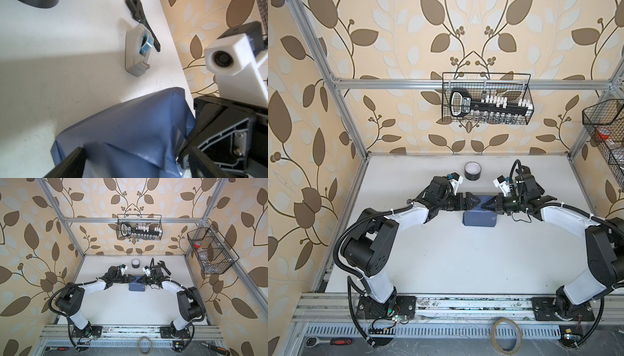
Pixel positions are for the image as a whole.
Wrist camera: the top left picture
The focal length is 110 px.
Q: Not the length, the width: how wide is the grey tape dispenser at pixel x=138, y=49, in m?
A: 0.065m
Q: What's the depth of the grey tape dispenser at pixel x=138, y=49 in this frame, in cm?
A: 27.1cm
